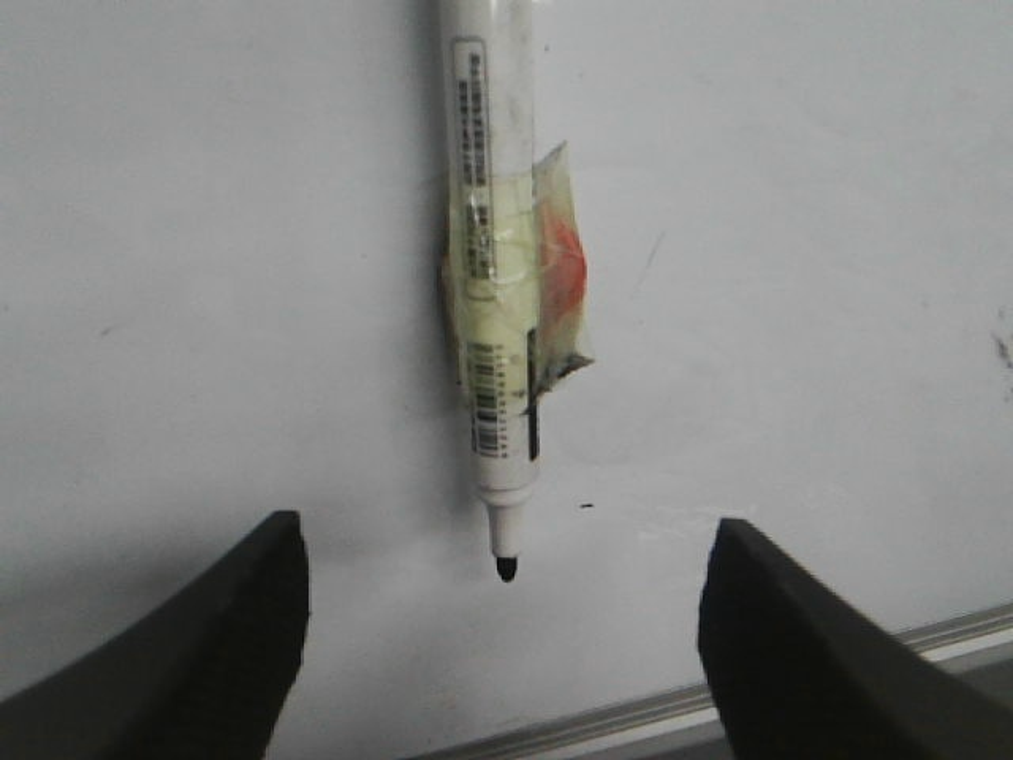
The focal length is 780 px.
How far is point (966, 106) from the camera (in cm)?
16.8
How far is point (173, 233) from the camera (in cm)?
14.9
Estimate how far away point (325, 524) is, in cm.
17.9
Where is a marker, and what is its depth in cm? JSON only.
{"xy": [483, 32], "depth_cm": 12.6}
